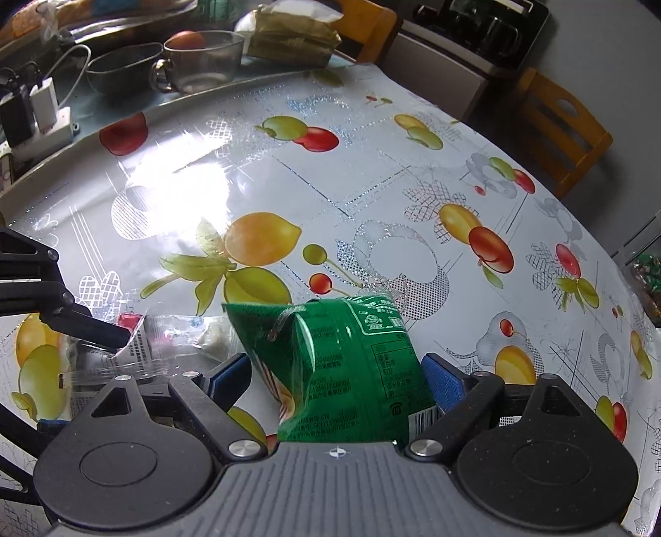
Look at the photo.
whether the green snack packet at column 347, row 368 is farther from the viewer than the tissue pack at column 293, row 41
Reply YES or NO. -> NO.
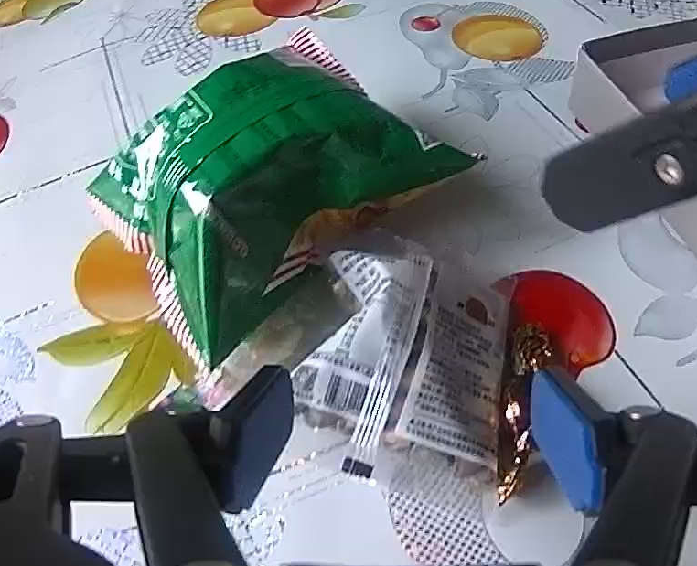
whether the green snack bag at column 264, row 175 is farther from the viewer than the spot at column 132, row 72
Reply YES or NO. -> NO.
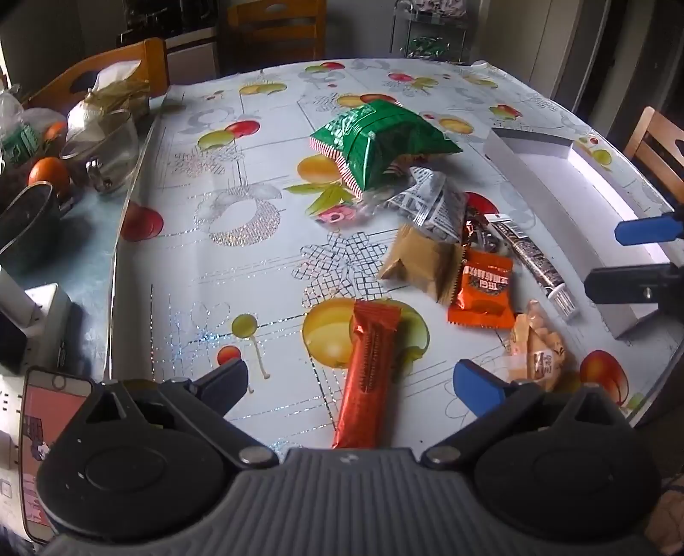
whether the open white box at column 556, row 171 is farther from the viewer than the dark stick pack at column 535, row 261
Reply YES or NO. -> YES.
